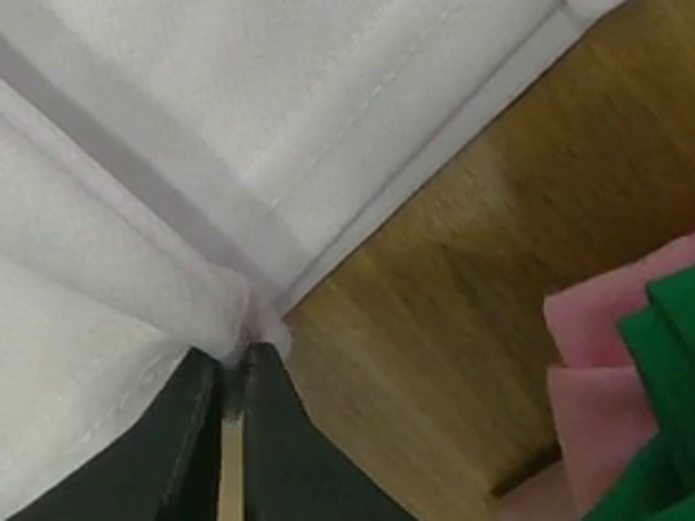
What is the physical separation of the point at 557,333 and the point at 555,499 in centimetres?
3.8

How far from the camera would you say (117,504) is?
0.284ft

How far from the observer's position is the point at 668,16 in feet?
0.491

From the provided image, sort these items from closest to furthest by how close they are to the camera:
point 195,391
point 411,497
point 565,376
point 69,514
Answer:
point 69,514, point 195,391, point 565,376, point 411,497

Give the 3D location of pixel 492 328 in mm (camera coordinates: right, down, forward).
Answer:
(24, 11, 168)

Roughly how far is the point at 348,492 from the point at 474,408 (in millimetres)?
85

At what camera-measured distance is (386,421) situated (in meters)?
0.173

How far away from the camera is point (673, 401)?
12.4cm

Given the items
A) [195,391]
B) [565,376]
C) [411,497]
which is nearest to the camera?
[195,391]

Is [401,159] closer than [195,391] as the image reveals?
No

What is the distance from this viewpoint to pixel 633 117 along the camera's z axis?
15.5cm

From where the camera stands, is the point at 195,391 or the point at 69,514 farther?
the point at 195,391

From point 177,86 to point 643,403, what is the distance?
0.080 metres

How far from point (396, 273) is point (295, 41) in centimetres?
4.1

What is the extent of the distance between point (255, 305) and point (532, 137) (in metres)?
0.051

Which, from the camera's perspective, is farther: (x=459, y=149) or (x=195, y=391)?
(x=459, y=149)

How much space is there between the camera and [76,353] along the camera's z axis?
16.4 cm

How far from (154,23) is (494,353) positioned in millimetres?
78

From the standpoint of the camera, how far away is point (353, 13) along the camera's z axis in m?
0.146

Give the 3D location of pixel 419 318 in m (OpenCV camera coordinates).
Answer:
(0.012, 0.010, 0.166)

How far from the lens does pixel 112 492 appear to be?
0.296 ft

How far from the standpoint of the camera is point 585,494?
146 millimetres

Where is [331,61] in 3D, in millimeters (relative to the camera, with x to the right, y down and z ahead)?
(-3, -30, 148)
